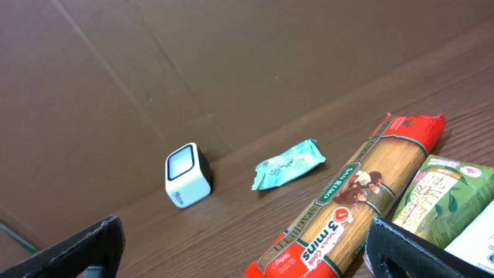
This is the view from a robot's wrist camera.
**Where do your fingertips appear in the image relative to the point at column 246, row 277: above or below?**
Above

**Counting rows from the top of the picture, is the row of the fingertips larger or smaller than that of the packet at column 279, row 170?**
Larger

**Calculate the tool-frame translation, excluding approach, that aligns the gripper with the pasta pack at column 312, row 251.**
Right: 6.9 cm, down: 14.0 cm

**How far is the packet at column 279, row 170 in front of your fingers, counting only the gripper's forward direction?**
Roughly 30.3 cm

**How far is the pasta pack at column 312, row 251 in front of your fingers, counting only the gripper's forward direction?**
Roughly 11.3 cm

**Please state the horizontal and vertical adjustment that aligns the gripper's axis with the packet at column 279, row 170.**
Right: 5.8 cm, down: 16.1 cm

